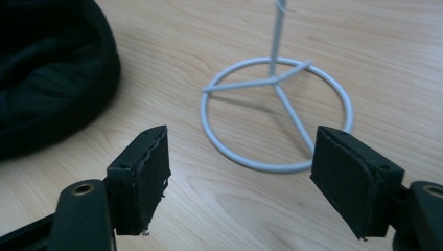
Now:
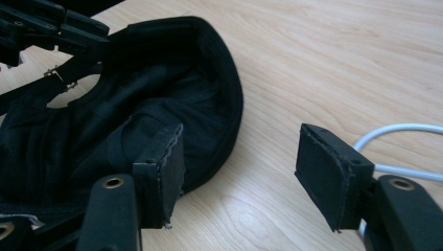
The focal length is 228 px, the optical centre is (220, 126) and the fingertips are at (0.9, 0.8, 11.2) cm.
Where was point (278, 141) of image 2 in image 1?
[157, 86]
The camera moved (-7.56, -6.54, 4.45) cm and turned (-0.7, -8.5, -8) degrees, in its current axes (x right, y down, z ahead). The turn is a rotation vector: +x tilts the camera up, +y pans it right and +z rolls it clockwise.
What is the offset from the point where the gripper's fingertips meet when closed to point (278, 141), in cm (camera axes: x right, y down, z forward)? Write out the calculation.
Match in image 1: (157, 86)
Lens distortion: small
Without the rotation = (157, 86) rotated by (0.7, 8.5, 8) degrees = (198, 78)
Shift in x = 198 - 278 = -80 px
Pixels from centre = 198 - 220 = -22 px
Depth = (focal length × move right - pixels from centre × move ahead) / shift = (228 × (-7.56) - (-22) × 4.45) / (-80) = (-1723.68 - (-97.9)) / (-80) = -1625.78 / (-80) = 20.3 cm
Right of the camera = (x - centre x) × depth / focal length = (278 - 220) × 20.3 / 228 = 5.2 cm
Down from the camera = (y - centre y) × depth / focal length = (141 - 126) × 20.3 / 228 = 1.3 cm
From the fingertips = (right, down, depth) - fingertips = (5.2, 1.3, 20.3) - (0.9, 0.8, 11.2) = (4.3, 0.5, 9.1) cm
Between the fingers? no
